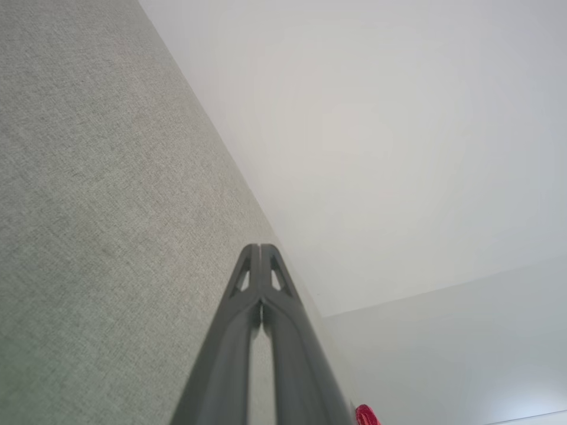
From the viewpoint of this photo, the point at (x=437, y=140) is 0.59 meters away.
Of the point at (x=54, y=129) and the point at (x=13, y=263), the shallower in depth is the point at (x=13, y=263).
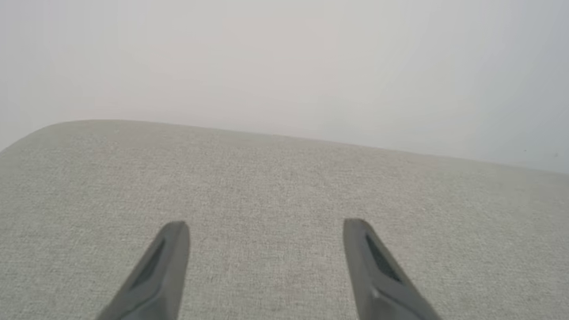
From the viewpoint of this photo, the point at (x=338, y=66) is 0.68 meters away.
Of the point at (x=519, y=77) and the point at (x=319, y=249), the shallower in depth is the point at (x=319, y=249).
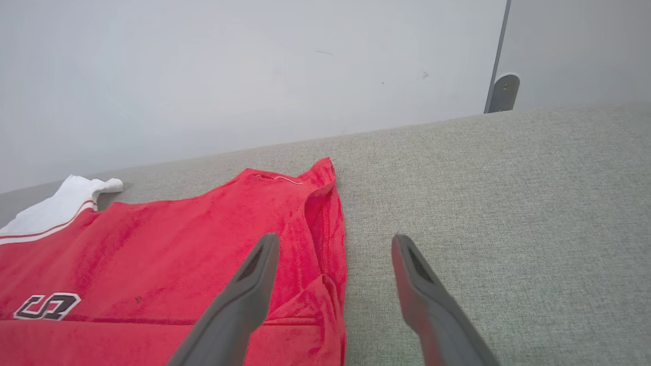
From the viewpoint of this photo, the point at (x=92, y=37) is 0.43 meters away.
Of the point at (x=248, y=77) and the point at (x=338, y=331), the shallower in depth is the point at (x=338, y=331).
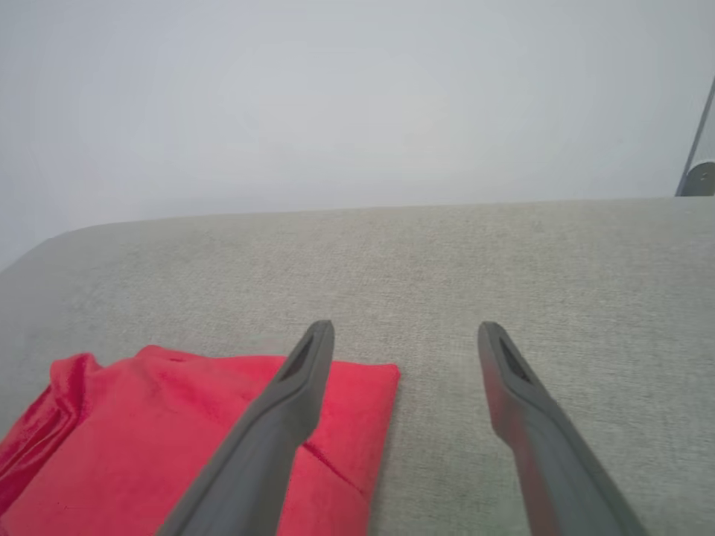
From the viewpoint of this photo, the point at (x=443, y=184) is 0.55 meters away.
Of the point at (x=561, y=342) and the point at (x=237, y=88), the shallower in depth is the point at (x=561, y=342).
